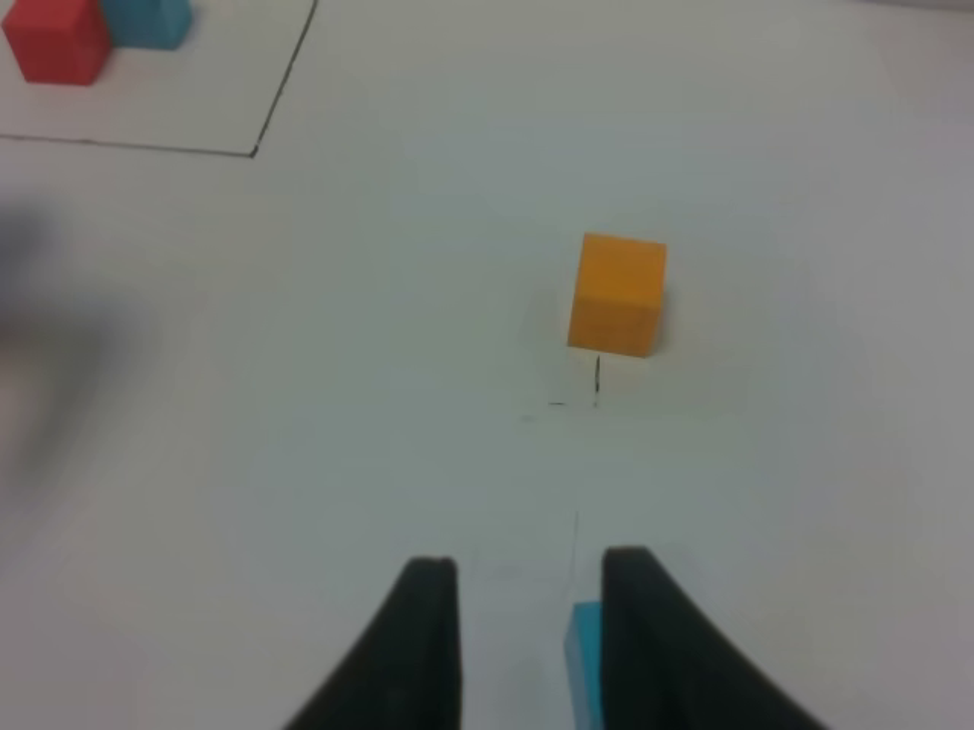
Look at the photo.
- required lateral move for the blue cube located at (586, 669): right
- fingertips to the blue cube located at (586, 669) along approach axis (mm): 161
